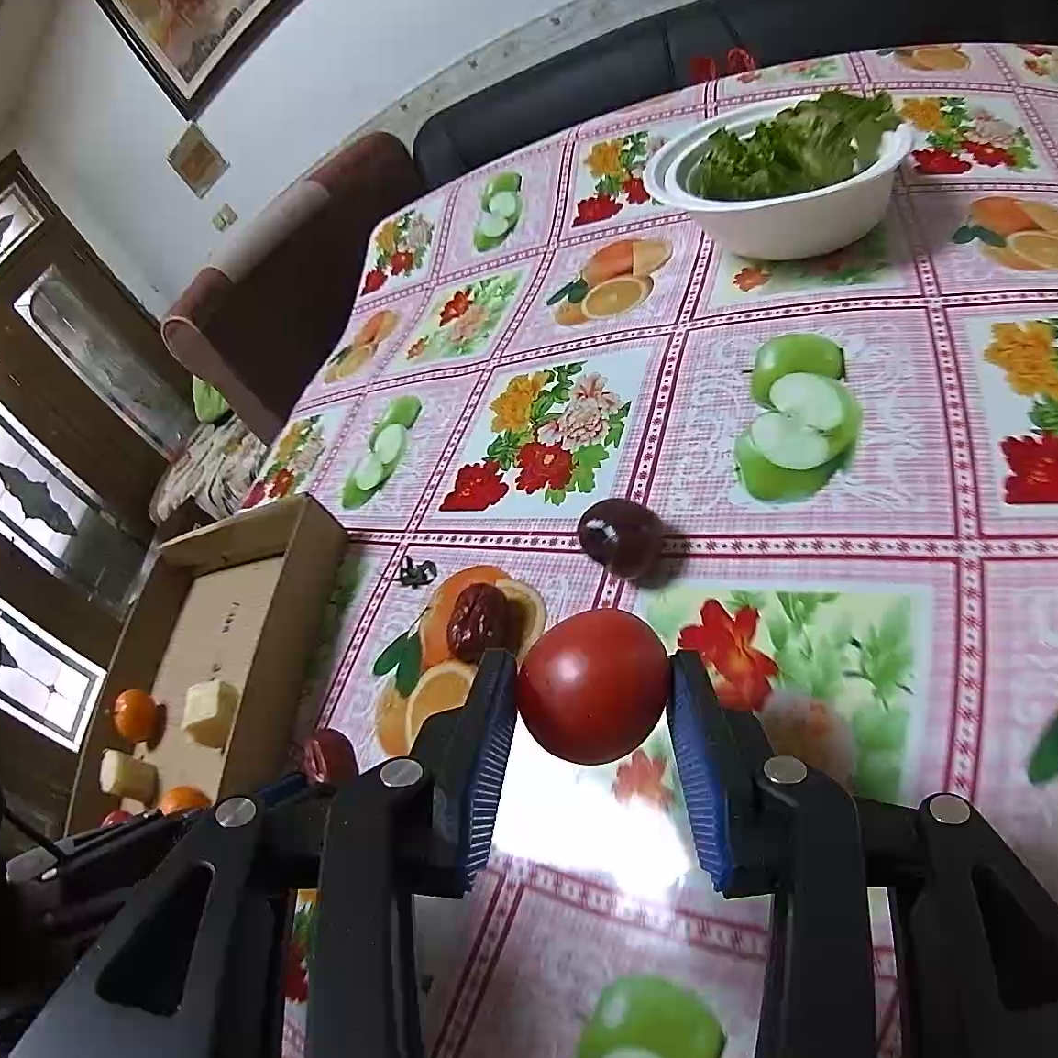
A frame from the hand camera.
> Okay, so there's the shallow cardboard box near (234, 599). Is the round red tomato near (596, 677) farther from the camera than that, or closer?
closer
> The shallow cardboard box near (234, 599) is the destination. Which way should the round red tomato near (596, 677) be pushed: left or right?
left
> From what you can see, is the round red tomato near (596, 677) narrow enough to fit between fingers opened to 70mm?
Yes
